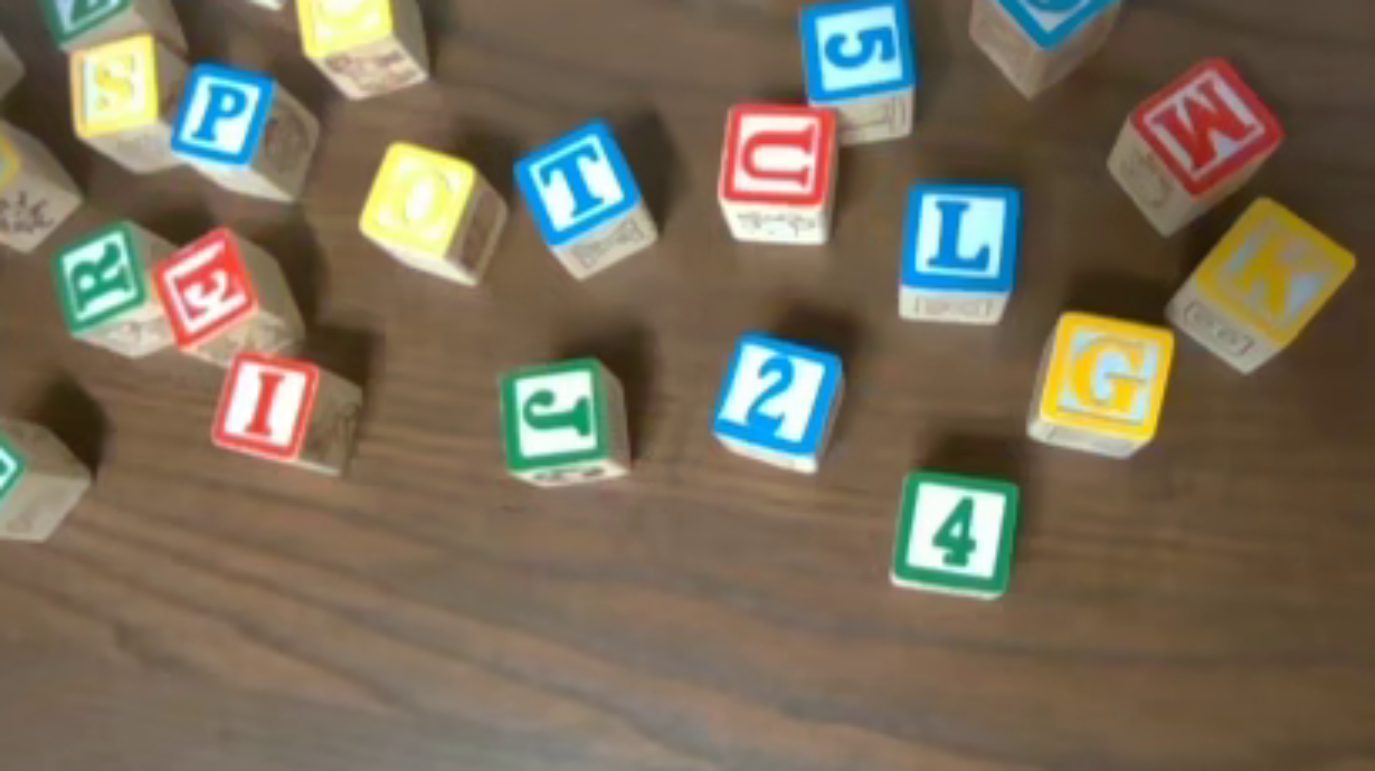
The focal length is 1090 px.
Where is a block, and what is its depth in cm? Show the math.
Location: (1279, 269)
Edges: (1216, 251), (1306, 326)
Size in pixels = √((1306 − 1216)² + (326 − 251)²) = 117 px
Real size ≈ 3.0 cm
Depth = focal length × real size ÷ size in pixels = 1090 × 3.0 ÷ 117 = 27.9 cm
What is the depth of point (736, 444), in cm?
30.9
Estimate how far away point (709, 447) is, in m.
0.334
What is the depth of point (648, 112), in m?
0.349
